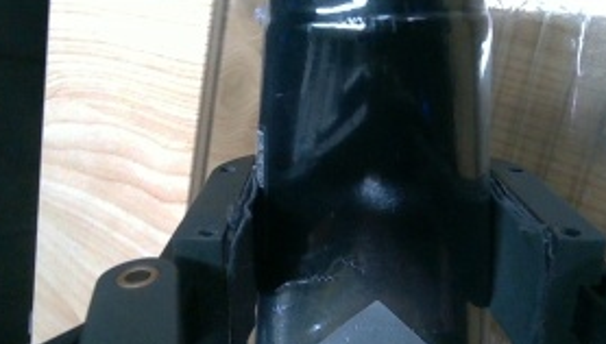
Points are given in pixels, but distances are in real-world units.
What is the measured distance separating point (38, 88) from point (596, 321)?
1.17 meters

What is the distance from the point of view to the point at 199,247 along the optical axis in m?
0.07

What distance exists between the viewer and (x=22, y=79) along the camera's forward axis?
1019 millimetres

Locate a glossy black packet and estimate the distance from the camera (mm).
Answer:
(371, 66), 78 mm

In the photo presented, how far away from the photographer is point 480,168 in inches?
3.33

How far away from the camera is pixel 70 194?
0.983 ft

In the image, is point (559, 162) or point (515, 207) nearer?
point (515, 207)

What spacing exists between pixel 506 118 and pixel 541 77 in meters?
0.01

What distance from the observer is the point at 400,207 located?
0.08 metres

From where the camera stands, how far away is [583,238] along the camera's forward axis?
0.07 metres

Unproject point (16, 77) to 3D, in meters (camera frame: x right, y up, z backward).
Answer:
(-0.595, 0.198, -1.009)

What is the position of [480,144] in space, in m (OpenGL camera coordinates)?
(0.032, 0.005, -0.084)

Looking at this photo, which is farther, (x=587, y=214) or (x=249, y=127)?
(x=249, y=127)

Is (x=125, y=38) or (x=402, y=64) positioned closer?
(x=402, y=64)

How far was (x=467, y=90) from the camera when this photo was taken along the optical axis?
8.0cm

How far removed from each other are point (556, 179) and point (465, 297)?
0.07 metres

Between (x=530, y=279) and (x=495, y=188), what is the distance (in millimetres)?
20

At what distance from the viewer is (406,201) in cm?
8.1
